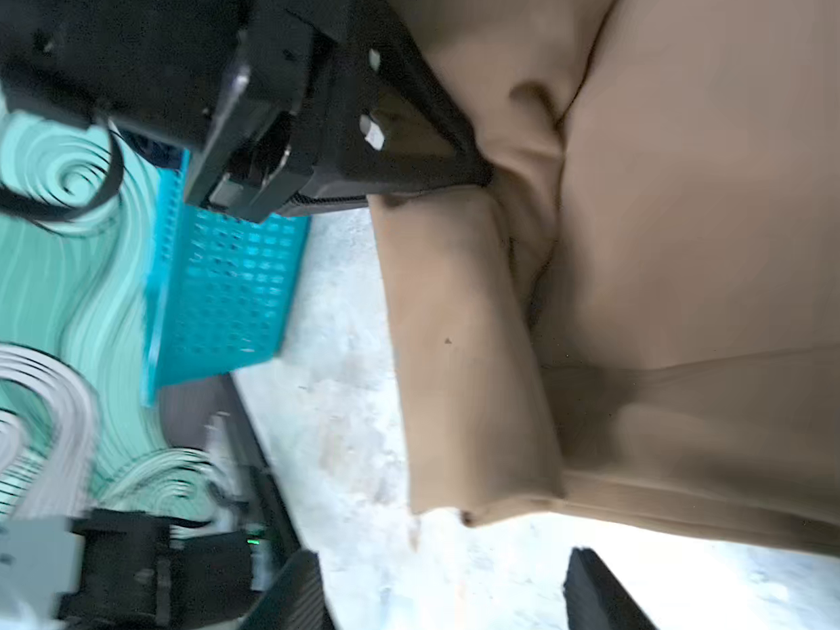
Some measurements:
Measured left/right from the fingertips, the teal basket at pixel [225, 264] sits 16.2 cm left.
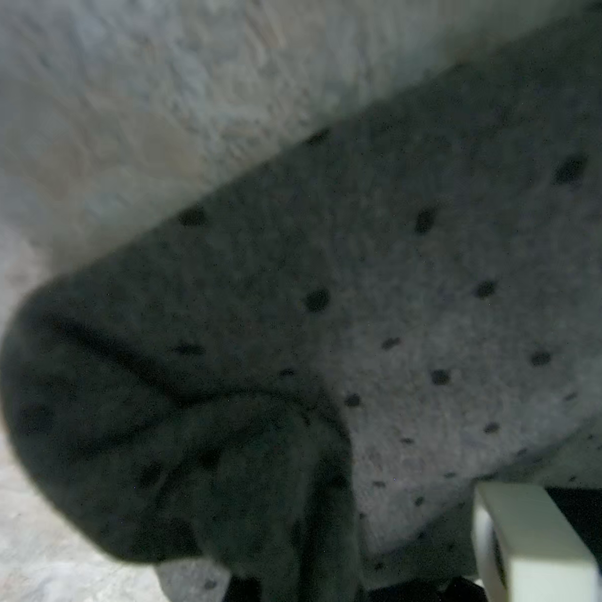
Measured left/right from the fingertips, the dotted cloth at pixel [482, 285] sits 4.0 cm right.
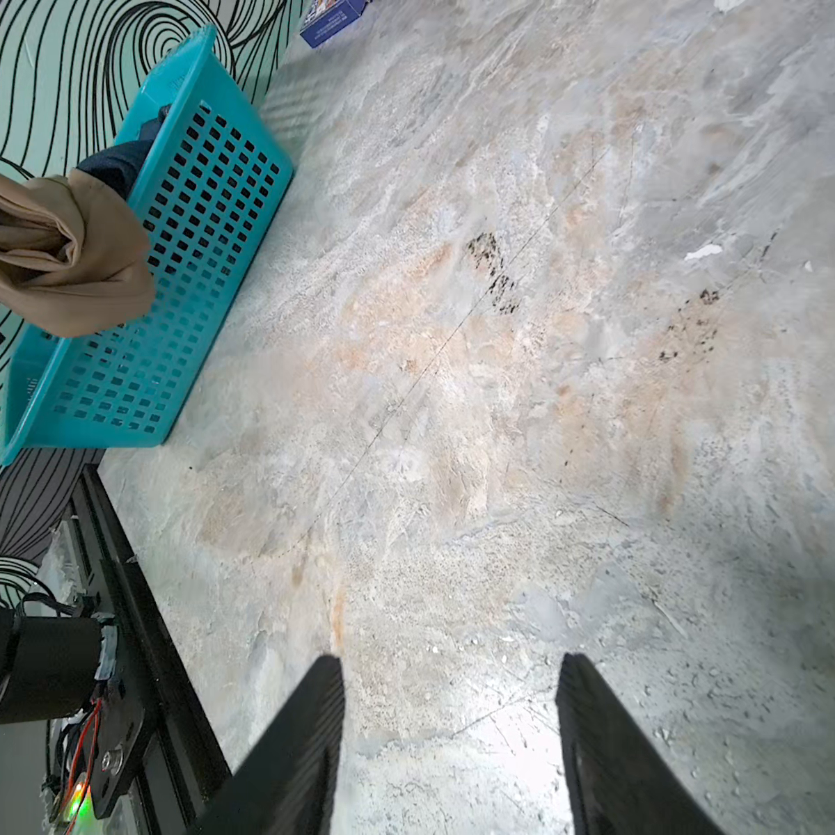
Measured left/right from the fingertips, the teal basket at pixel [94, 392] sits 27.0 cm left.
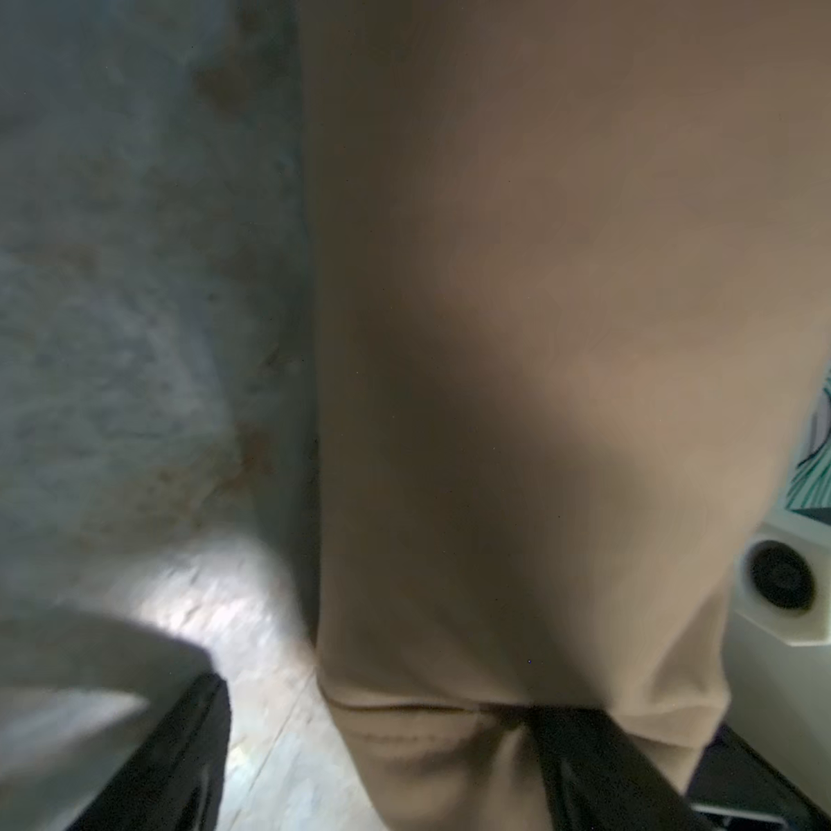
Measured left/right from the fingertips, the tan cloth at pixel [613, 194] sits 2.5 cm right.
